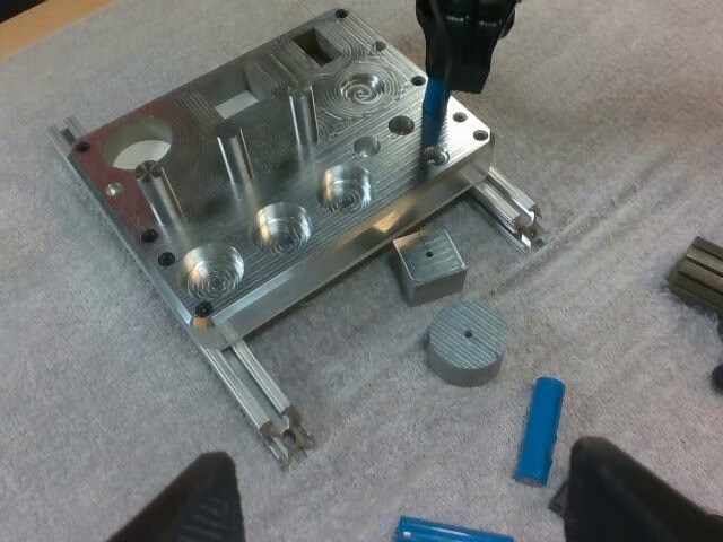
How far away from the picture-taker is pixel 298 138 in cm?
47.2

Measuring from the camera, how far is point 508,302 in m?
0.47

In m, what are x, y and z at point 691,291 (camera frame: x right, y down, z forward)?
(0.208, 0.006, 0.456)

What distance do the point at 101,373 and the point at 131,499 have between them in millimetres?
88

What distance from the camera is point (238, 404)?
0.42m

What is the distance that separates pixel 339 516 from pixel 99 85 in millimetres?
415

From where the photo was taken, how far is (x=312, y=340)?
0.46 m

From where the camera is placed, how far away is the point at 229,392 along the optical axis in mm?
444

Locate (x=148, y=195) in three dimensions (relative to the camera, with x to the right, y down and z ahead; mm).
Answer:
(-137, -53, 418)

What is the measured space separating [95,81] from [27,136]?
74 mm

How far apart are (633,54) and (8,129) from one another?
526mm

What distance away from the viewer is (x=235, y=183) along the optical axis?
458 millimetres

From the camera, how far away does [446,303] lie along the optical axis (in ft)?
1.55

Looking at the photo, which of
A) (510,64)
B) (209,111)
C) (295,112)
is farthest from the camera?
(510,64)

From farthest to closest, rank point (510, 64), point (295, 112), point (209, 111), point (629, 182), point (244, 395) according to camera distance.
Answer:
point (510, 64)
point (629, 182)
point (209, 111)
point (295, 112)
point (244, 395)

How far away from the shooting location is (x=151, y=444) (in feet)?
1.40

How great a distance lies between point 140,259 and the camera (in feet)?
1.43

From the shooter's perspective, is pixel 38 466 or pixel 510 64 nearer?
pixel 38 466

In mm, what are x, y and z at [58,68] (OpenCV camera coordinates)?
(-275, -186, 599)

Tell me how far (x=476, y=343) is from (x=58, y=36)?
1.554 ft

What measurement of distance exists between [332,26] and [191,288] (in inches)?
9.71

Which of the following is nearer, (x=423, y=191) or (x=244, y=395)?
(x=244, y=395)

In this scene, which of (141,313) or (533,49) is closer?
(141,313)
